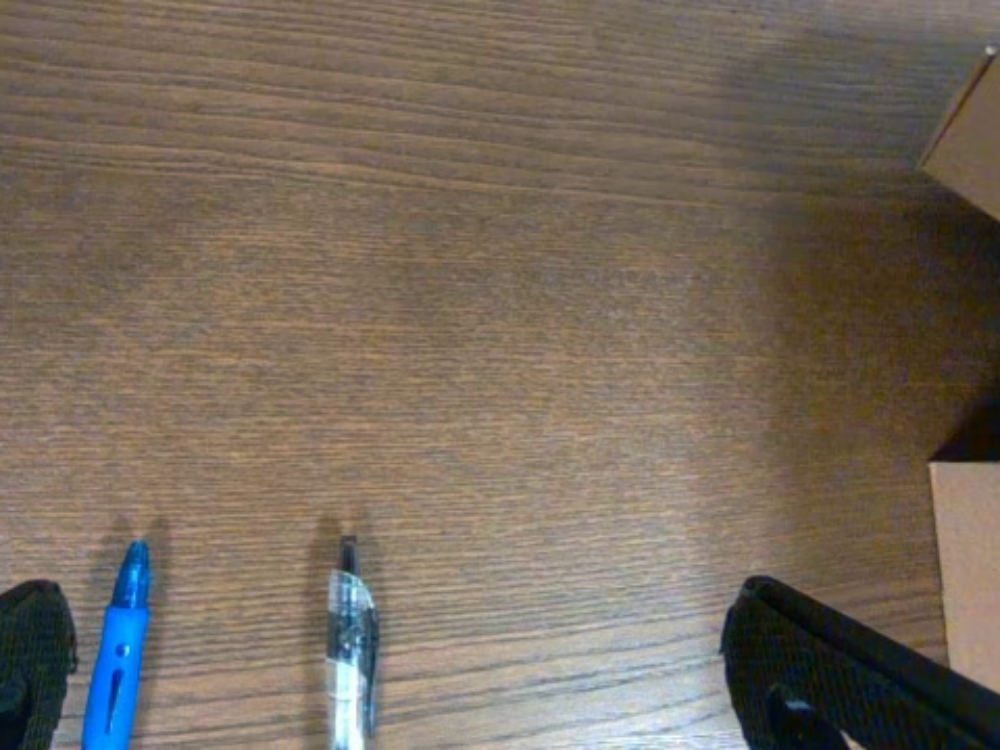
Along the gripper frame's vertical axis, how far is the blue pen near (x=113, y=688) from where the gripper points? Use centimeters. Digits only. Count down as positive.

7.4

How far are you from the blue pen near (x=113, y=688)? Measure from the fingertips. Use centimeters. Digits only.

11.6

